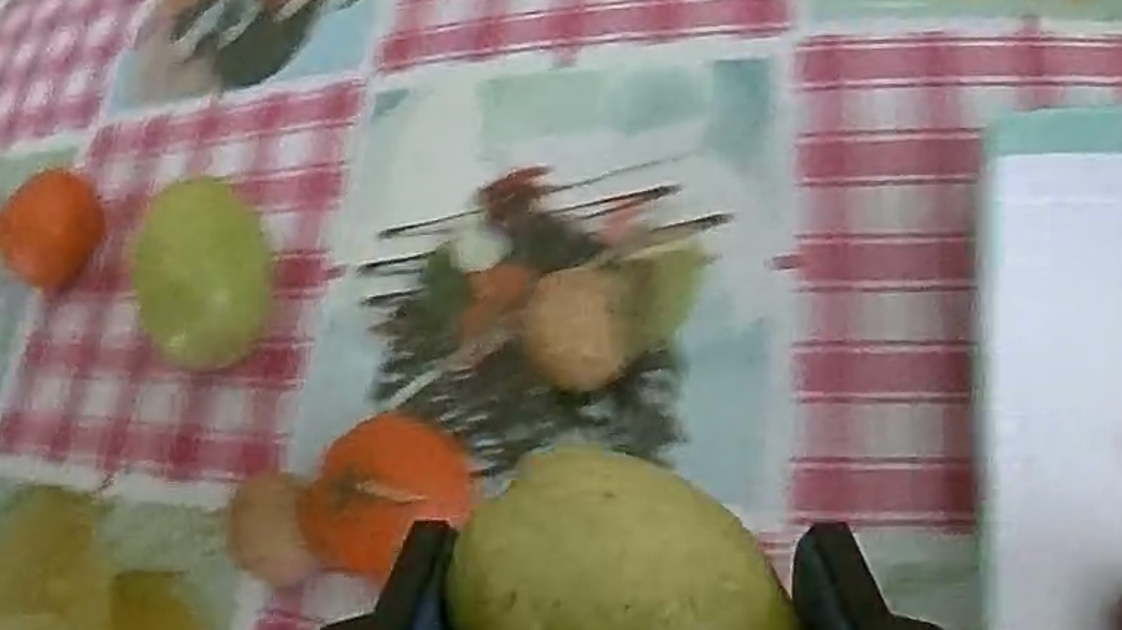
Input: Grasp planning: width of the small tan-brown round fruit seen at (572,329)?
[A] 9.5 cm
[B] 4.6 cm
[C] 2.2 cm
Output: C
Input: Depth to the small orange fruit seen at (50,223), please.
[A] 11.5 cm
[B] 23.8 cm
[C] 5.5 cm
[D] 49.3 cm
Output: B
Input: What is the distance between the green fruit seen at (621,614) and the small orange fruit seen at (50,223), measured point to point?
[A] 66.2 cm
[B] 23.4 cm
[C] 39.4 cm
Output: B
